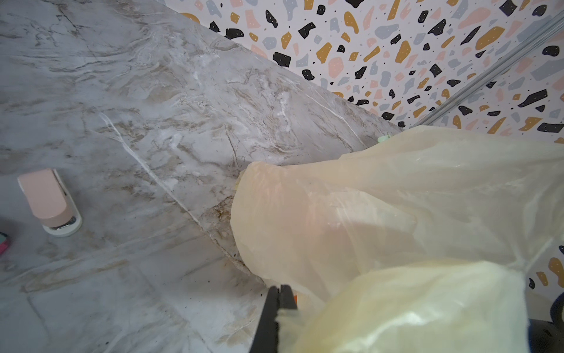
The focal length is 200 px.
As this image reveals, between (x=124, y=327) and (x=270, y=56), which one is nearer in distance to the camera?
(x=124, y=327)

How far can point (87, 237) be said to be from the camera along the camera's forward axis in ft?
0.698

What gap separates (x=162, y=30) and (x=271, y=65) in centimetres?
26.5

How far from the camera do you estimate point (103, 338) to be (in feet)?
0.612

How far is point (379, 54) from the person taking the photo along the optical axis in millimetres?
611

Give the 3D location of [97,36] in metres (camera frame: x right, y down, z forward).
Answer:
(-0.298, -0.228, 0.327)

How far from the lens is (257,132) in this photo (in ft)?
1.337

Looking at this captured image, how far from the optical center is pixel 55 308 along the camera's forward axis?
18.0 cm

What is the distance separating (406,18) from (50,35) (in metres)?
0.755

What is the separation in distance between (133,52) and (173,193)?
0.265m

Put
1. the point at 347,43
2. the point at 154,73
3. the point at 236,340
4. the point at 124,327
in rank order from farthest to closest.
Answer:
the point at 347,43 > the point at 154,73 > the point at 236,340 > the point at 124,327

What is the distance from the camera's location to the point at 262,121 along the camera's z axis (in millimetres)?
430

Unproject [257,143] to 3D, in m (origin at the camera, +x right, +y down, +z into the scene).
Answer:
(-0.042, -0.073, 0.393)

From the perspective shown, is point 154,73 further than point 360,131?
No

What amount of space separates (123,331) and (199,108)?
12.34 inches

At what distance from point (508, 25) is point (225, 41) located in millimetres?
803

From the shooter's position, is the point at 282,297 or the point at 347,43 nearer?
the point at 282,297

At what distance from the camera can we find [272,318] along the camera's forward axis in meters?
0.069

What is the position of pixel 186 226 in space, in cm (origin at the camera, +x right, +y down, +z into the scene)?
(-12.4, 5.4, 26.4)

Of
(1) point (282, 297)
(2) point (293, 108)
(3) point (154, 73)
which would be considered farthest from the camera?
(2) point (293, 108)

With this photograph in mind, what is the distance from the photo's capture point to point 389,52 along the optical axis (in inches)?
23.89

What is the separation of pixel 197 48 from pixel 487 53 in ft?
2.851

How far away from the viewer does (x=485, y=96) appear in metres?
0.697
